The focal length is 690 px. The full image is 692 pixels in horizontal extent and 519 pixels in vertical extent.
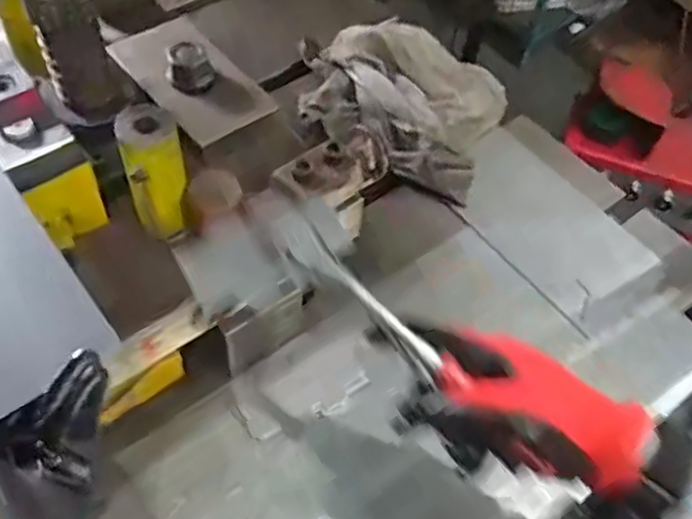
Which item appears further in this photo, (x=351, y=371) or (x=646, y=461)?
(x=351, y=371)

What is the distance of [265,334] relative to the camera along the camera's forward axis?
592 millimetres

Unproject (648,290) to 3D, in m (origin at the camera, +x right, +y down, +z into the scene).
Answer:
(0.302, 0.031, 0.682)

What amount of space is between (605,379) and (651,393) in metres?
0.04

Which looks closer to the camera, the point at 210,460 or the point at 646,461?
the point at 646,461

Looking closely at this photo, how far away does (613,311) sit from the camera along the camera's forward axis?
66.5 cm

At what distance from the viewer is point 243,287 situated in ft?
1.45

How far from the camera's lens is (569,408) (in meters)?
0.39

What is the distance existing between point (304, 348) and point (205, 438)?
4.31 inches

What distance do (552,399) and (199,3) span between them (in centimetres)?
80.1

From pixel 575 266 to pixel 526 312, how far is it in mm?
73

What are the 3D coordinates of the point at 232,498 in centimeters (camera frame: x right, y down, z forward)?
(-9.1, 19.3, 55.4)

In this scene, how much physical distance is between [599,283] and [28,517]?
546 millimetres

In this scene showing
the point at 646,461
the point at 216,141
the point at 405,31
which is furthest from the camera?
the point at 405,31

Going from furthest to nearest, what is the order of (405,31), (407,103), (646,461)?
(405,31) → (407,103) → (646,461)

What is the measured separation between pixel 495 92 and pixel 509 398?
0.51 m

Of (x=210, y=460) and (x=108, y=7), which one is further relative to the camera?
(x=108, y=7)

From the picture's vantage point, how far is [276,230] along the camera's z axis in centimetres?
44.1

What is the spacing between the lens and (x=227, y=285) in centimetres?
44.2

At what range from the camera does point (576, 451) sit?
1.251ft

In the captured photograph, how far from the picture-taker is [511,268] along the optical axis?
691 mm

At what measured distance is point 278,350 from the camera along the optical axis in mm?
593

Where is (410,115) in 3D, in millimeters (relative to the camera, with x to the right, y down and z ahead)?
(70, -155, 737)
